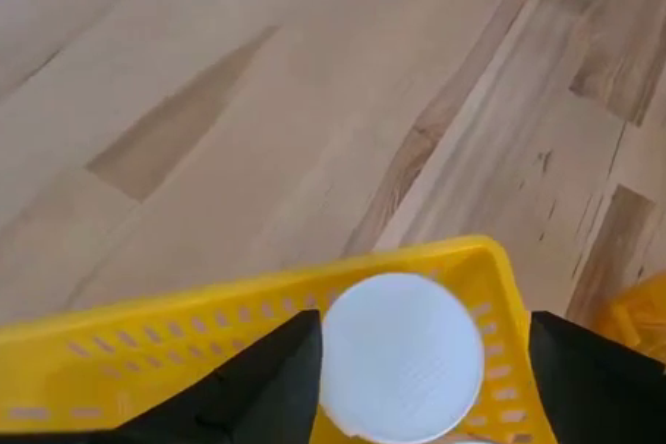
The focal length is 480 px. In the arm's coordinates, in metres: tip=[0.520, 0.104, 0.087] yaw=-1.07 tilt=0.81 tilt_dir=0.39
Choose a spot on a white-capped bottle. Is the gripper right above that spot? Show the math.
White-capped bottle: at (401, 355)
Spot straight below the gripper: (419, 348)
Error right in the image: about -0.005 m
Error up in the image: about -0.002 m
Image right, in the arm's axes = (cos(yaw), sin(yaw)) = (cos(-1.07), sin(-1.07)) = (0.480, -0.877)
Image up, in the arm's axes = (-sin(yaw), cos(yaw)) = (0.877, 0.480)
Move = error right * image right + error up * image up = -0.005 * (0.480, -0.877) + (-0.002) * (0.877, 0.480) = (-0.004, 0.003) m
New position = tip + move = (0.520, 0.104) + (-0.004, 0.003) = (0.516, 0.107) m
Length of the move = sqrt((-0.004)^2 + 0.003^2) = 0.005 m
Lined up (within 0.02 m)? 0.005 < 0.02, so yes
